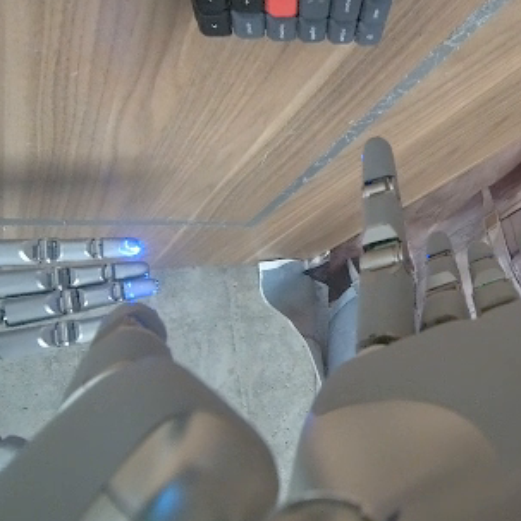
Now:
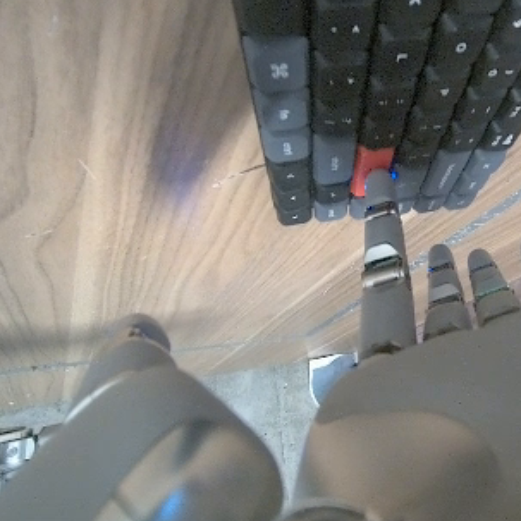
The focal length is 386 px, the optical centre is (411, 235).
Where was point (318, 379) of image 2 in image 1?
[269, 280]
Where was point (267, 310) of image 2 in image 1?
[207, 176]
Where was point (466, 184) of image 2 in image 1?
[370, 12]
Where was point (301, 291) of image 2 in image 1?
[239, 155]
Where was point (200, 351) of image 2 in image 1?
[143, 227]
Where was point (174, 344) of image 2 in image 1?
[118, 214]
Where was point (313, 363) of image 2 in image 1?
[263, 265]
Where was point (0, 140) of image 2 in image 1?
out of view
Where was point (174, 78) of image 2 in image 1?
out of view
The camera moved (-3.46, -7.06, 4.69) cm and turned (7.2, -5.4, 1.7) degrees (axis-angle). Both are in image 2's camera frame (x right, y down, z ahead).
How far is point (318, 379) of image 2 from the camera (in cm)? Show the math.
Match in image 1: (269, 280)
Lens distortion: small, but non-square pixels can throw off triangulation
Depth ≈ 81.5 cm
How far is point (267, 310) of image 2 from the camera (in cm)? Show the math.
Match in image 1: (207, 176)
Lens distortion: small, but non-square pixels can throw off triangulation
Depth ≈ 40.1 cm
